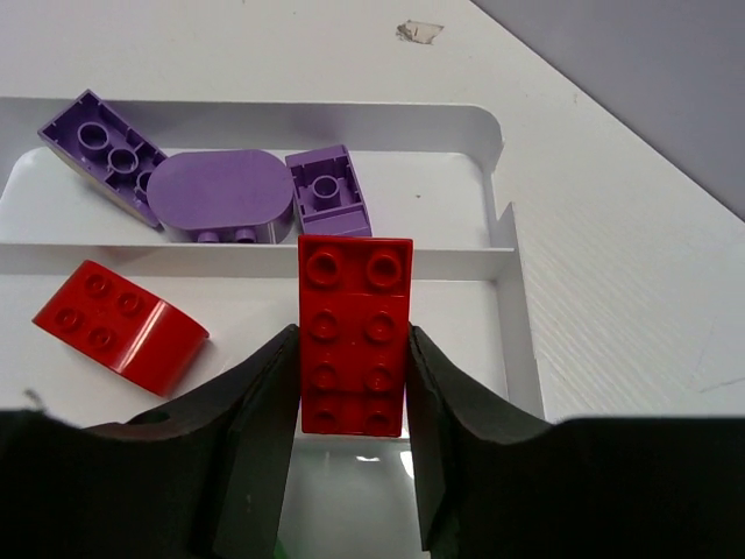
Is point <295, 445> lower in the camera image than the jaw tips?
yes
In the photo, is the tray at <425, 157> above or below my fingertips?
above
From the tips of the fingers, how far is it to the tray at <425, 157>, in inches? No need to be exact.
6
